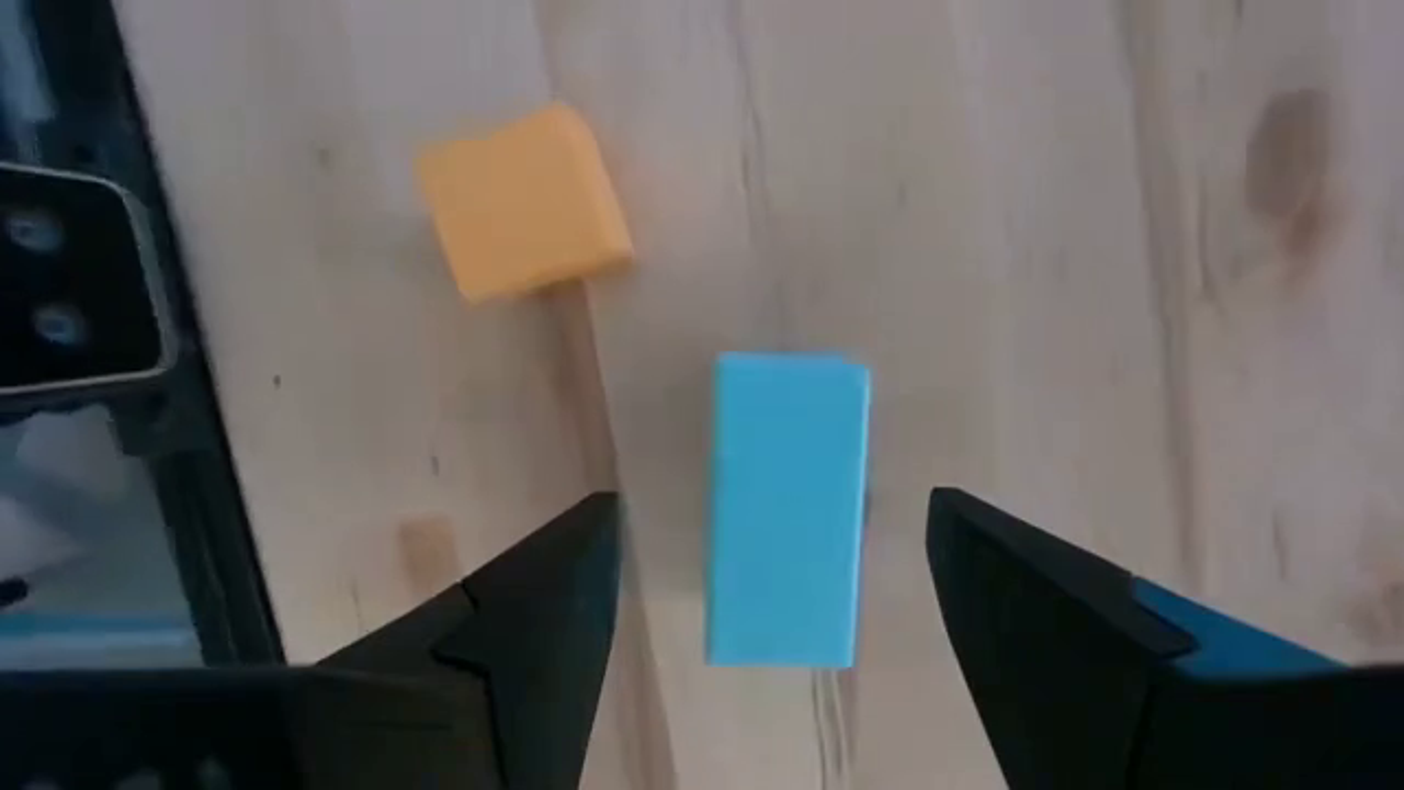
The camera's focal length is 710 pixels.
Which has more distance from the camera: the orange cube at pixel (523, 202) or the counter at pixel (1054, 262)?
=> The counter, I'd say.
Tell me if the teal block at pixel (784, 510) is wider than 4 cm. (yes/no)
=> No
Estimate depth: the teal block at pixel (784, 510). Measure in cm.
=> Close to 13.7 cm.
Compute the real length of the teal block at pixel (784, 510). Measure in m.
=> Best guess, 0.061 m.
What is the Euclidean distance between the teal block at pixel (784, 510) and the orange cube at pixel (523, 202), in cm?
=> Somewhere around 7.6 cm.
